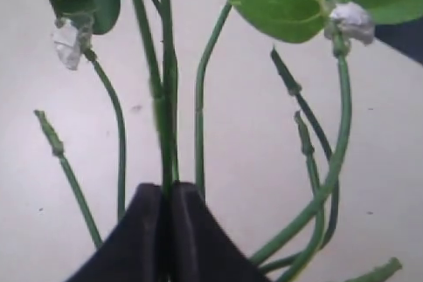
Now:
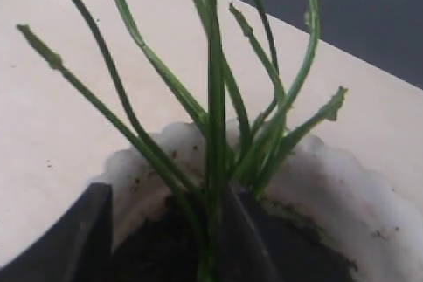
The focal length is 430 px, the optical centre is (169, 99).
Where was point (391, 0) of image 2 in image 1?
out of view
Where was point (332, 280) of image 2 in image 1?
on the gripper
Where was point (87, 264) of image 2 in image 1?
on the gripper
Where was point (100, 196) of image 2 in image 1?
on the gripper
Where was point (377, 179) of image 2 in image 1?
out of view
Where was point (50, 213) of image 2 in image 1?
out of view
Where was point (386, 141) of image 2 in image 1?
out of view
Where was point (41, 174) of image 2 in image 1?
out of view
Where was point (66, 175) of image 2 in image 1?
out of view
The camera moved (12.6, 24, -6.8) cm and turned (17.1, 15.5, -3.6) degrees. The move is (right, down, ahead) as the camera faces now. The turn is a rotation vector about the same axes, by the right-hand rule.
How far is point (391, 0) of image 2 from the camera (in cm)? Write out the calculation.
Match in image 1: out of view, so can't triangulate
Estimated depth ≈ 50.5 cm
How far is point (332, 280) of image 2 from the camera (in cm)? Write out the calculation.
Match in image 1: it moves with the camera, so can't triangulate
Estimated depth ≈ 7.3 cm
